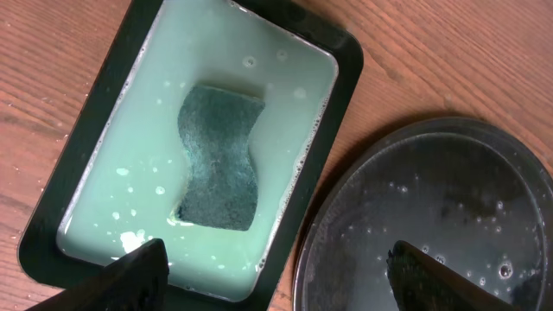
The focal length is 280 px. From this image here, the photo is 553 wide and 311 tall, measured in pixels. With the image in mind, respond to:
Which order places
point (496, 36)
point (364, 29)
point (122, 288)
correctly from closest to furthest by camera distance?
point (122, 288) < point (364, 29) < point (496, 36)

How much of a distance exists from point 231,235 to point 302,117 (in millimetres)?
130

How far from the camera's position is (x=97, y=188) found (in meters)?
0.231

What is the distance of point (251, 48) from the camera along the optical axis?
258mm

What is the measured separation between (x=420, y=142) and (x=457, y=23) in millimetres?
148

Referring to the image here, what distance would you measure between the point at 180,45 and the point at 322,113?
0.145m

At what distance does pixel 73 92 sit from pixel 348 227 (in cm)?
28.0

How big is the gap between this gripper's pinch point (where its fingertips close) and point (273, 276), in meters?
0.185

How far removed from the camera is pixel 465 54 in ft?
1.067

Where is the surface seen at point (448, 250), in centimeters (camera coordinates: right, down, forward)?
(19.7, 11.1, 32.4)

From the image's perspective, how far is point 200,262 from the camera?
25.4cm

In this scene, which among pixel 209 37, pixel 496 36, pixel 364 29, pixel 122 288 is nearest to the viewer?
pixel 122 288

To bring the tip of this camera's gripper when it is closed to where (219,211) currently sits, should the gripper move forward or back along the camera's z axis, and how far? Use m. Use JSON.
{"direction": "forward", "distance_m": 0.136}

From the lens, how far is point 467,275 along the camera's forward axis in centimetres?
33.2

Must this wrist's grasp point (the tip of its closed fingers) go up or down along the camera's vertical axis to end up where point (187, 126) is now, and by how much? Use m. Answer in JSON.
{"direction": "up", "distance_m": 0.057}

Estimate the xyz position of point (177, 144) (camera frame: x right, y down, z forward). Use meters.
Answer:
(-0.089, -0.010, 0.246)

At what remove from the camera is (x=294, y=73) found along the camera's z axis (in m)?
0.269

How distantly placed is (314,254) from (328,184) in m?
0.071

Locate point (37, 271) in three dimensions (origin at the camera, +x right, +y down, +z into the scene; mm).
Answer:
(-174, 84, 201)

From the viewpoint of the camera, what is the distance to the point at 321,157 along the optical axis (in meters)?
0.269

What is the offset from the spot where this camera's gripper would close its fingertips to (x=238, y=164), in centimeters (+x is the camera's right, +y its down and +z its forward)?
(-3.2, -2.6, 14.0)

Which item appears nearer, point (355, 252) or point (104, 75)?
point (104, 75)

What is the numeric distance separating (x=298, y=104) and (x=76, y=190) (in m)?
0.205

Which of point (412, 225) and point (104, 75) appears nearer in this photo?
point (104, 75)

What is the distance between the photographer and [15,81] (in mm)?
219

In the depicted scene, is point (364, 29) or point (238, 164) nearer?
point (238, 164)

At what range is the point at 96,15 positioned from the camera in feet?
0.759
